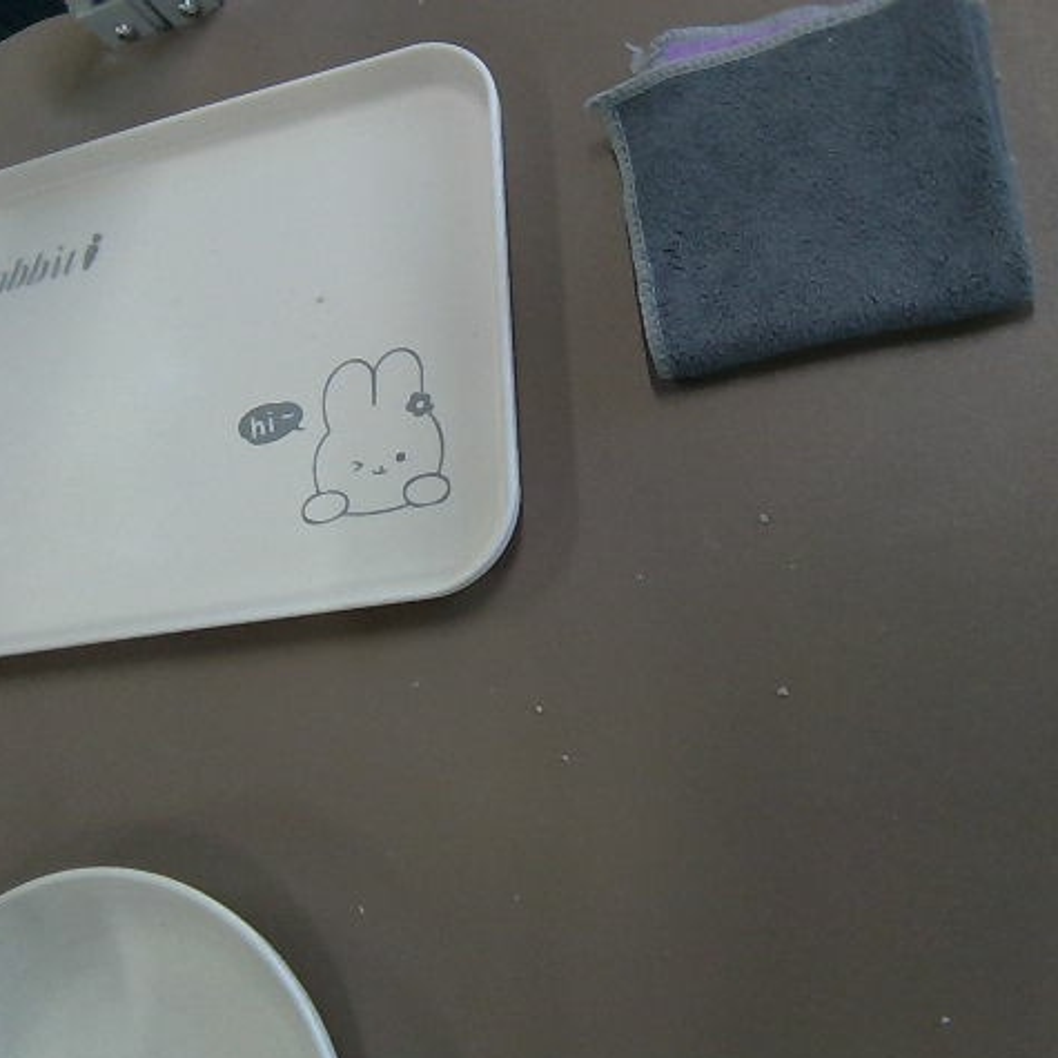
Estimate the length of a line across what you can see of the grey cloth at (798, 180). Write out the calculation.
True size: about 12.4 cm
Edge pixels: (628, 216), (1003, 137)
Size in pixels = sqrt((1003 - 628)^2 + (216 - 137)^2) = 383 px
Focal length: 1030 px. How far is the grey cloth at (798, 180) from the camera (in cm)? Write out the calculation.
Distance = focal length * true size / size in pixels = 1030 * 12.4 / 383 = 33.3 cm
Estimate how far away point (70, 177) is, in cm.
46.1
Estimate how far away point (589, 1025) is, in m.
0.311
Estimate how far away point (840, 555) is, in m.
0.321
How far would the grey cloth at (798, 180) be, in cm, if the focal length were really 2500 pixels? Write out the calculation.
Distance = focal length * true size / size in pixels = 2500 * 12.4 / 383 = 80.9 cm
